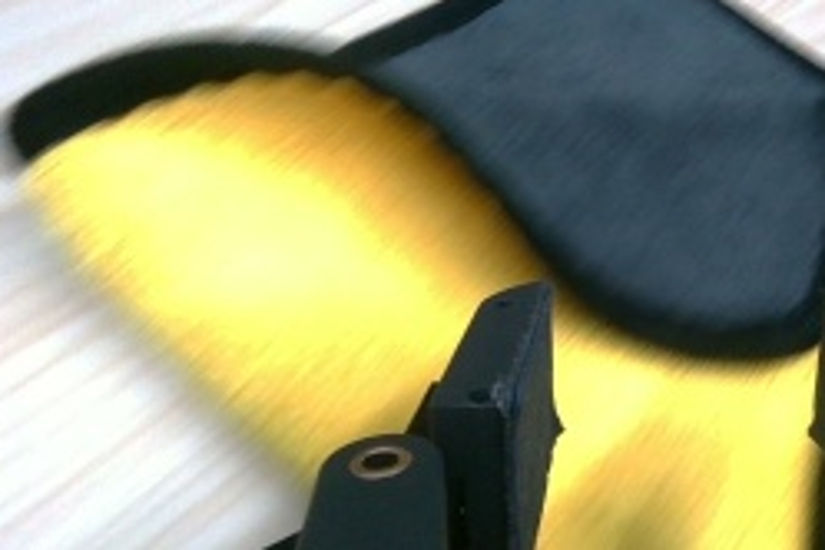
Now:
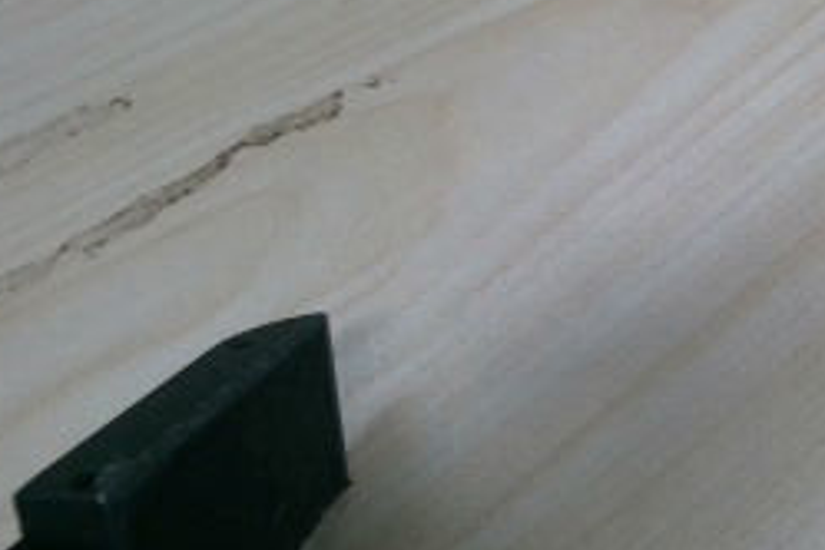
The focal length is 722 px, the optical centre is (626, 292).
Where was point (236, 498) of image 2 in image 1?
on the gripper
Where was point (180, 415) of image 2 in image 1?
on the gripper
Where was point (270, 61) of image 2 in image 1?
out of view
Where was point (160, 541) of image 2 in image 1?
on the gripper
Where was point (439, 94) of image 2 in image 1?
out of view
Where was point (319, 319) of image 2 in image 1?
on the gripper
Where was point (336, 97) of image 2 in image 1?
out of view
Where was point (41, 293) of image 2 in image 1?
out of view
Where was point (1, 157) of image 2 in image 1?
out of view
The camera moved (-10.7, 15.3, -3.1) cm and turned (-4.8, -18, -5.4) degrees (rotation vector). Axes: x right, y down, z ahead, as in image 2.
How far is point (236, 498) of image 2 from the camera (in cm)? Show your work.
Match in image 1: it moves with the camera, so can't triangulate
Depth by eye ≈ 6.6 cm
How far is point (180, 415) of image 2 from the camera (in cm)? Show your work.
Match in image 1: it moves with the camera, so can't triangulate
Depth by eye ≈ 6.3 cm
